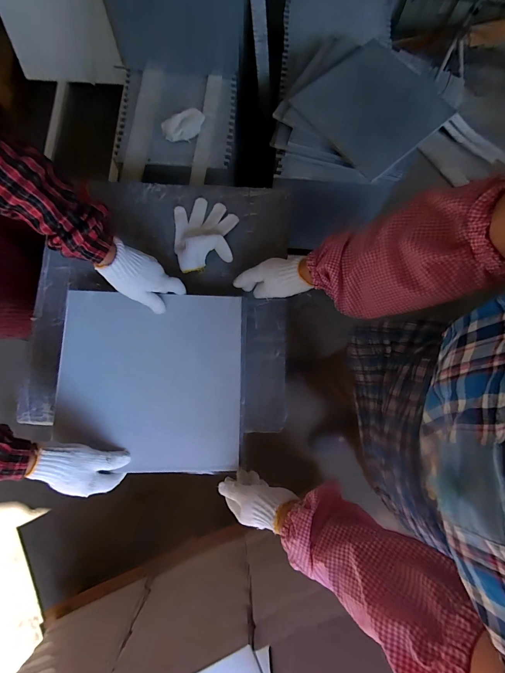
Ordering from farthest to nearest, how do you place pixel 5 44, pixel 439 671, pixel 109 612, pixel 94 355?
1. pixel 5 44
2. pixel 109 612
3. pixel 94 355
4. pixel 439 671

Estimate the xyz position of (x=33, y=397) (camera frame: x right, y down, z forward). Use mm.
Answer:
(-418, 117, 596)

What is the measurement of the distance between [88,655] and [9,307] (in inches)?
38.96

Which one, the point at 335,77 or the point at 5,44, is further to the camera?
the point at 5,44

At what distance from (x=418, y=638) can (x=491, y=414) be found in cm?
21.9

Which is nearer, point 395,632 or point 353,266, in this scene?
point 395,632

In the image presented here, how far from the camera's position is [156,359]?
56.0 centimetres

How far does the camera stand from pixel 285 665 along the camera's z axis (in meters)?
0.524

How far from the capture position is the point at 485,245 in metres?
0.300

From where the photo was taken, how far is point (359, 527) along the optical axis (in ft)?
1.194

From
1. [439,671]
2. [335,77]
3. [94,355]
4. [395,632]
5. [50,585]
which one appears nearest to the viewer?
[439,671]

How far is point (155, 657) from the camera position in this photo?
66.6cm

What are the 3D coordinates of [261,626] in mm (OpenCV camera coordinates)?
(19, 584, 628)

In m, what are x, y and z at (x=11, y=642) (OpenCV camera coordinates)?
(-0.888, 1.126, 1.148)

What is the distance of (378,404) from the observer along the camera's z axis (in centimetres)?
62.8

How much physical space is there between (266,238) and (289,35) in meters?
0.799

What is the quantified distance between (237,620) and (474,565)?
2.214 feet

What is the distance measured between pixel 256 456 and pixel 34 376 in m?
0.776

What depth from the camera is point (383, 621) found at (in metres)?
0.286

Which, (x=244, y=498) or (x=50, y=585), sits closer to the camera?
(x=244, y=498)

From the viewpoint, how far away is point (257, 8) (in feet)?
2.634

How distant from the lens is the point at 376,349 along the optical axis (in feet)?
1.980

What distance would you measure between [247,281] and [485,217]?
0.362m
